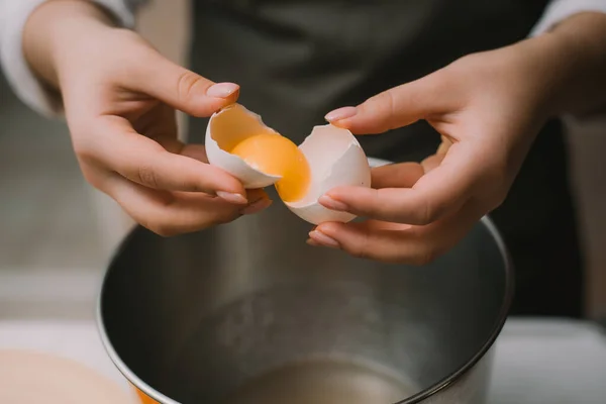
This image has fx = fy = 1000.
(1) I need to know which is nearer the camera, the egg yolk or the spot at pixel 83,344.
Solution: egg yolk
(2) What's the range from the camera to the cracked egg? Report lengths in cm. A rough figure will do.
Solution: 47
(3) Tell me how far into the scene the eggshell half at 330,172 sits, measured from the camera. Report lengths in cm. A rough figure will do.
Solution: 46
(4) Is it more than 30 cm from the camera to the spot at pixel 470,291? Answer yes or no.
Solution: yes
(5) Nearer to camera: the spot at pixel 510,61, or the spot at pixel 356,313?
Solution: spot at pixel 510,61
